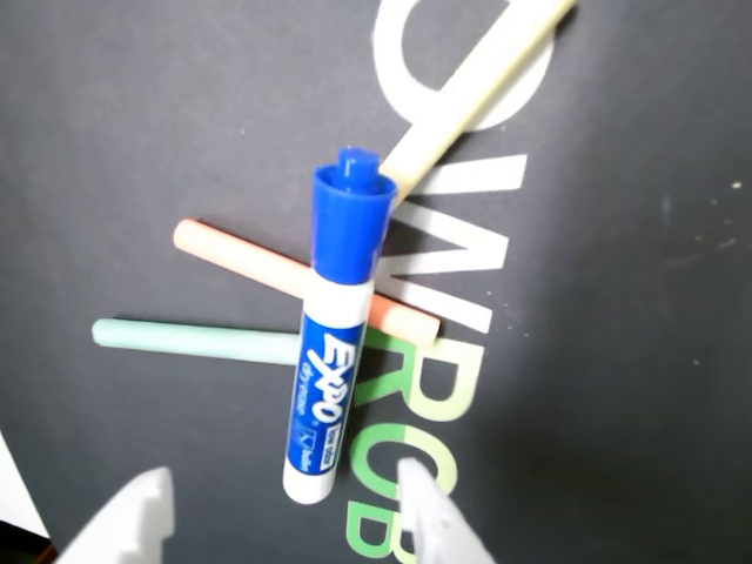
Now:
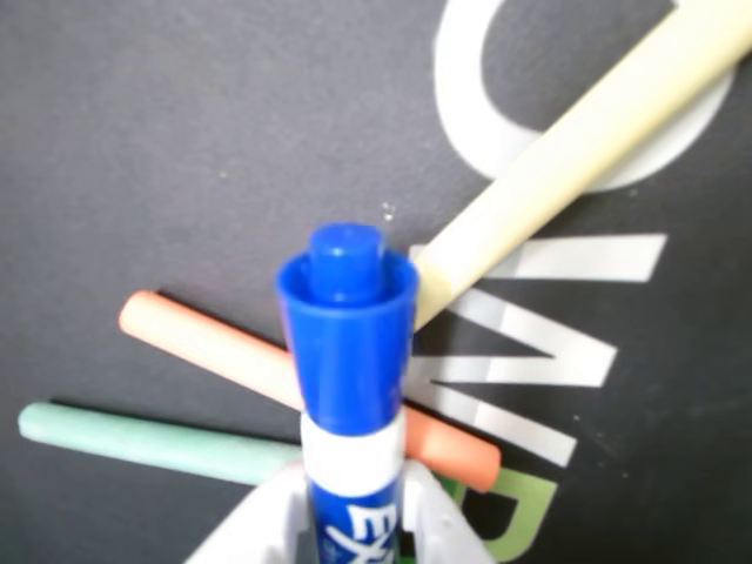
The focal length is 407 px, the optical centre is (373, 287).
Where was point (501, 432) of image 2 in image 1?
[439, 310]
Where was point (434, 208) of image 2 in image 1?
[381, 147]
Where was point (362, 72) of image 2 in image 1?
[328, 57]
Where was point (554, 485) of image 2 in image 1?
[481, 348]
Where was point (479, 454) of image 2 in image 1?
[425, 322]
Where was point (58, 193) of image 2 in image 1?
[125, 152]
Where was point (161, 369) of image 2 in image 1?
[199, 282]
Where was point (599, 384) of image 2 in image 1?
[501, 267]
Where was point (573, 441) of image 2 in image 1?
[490, 312]
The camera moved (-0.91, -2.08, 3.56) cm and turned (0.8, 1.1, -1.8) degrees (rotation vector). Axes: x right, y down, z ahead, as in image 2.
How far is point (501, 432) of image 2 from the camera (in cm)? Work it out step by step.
In image 1: (439, 310)
Lens distortion: small
Corrected for the turn = (439, 310) rotated by (-0.8, -1.1, 1.8) degrees = (430, 318)
Parallax in y = 318 - 432 = -114 px
Pixels from centre = 318 - 287 = 31 px
Depth = (focal length × move down - pixels from centre × move ahead) / parallax = (407 × (-2.08) - 31 × 3.56) / (-114) = (-846.56 - 110.36) / (-114) = -956.92 / (-114) = 8.4 cm
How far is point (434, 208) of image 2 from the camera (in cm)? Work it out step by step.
In image 1: (381, 147)
Lens distortion: small
Corrected for the turn = (381, 147) rotated by (-0.8, -1.1, 1.8) degrees = (377, 154)
Parallax in x = 377 - 434 = -57 px
Pixels from centre = 377 - 373 = 4 px
Depth = (focal length × move right - pixels from centre × move ahead) / parallax = (407 × (-0.91) - 4 × 3.56) / (-57) = (-370.37 - 14.24) / (-57) = -384.61 / (-57) = 6.7 cm
